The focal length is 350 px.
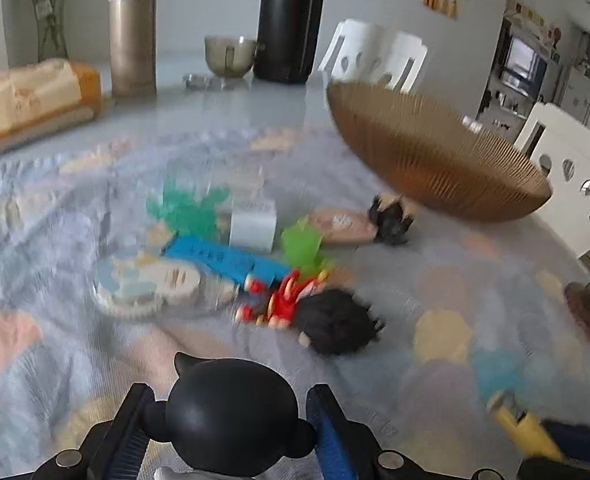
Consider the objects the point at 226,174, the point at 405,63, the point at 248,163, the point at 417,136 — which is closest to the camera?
the point at 226,174

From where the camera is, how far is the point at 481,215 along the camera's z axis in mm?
285

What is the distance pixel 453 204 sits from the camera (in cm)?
28.3

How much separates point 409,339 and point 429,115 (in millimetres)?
363

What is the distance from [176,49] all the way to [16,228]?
0.909 metres

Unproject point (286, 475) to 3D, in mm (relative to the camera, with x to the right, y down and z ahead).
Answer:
(0, 95, 120)

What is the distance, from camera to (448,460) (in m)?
0.137

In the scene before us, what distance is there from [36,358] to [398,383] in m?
0.187

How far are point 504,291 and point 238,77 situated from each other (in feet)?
1.942

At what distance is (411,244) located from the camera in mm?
274

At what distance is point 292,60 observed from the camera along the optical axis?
0.617 metres

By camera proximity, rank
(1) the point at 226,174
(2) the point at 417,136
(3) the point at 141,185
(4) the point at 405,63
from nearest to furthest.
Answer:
(3) the point at 141,185
(1) the point at 226,174
(2) the point at 417,136
(4) the point at 405,63

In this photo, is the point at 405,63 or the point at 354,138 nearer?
the point at 354,138

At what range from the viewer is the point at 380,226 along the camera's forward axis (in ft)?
0.870

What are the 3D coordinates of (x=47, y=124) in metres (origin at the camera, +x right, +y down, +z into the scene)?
(-0.283, -0.155, 0.331)

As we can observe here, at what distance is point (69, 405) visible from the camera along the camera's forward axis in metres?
0.118

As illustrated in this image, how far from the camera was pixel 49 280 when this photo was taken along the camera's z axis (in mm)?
170

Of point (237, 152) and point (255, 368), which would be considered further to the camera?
point (237, 152)

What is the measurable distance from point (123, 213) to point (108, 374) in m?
0.132

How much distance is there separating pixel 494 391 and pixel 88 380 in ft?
0.743

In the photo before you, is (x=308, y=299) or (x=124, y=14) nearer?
(x=308, y=299)

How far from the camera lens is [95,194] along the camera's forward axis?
0.246 m

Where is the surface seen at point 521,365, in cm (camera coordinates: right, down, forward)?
(16.3, 7.6, 19.7)
